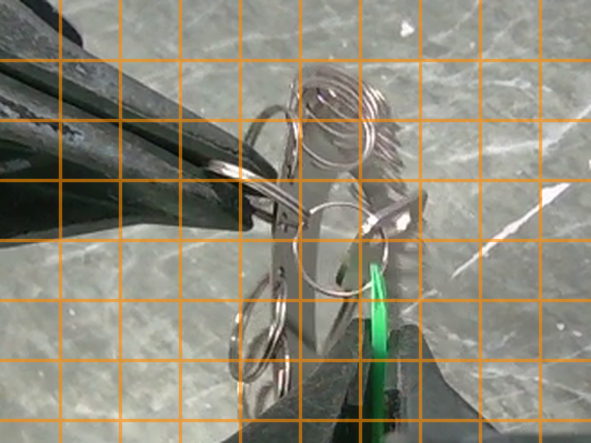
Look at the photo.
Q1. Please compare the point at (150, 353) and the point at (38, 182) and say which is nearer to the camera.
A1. The point at (38, 182) sits closer.

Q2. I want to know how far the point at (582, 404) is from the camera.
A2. Maybe 38.3 centimetres.

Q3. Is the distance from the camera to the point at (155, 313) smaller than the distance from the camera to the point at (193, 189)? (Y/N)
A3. N.

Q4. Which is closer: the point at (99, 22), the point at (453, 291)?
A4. Going with the point at (453, 291).

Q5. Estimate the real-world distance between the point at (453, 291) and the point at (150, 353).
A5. Roughly 20.2 centimetres in a straight line.

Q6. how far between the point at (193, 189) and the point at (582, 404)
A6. It's about 33.0 centimetres.

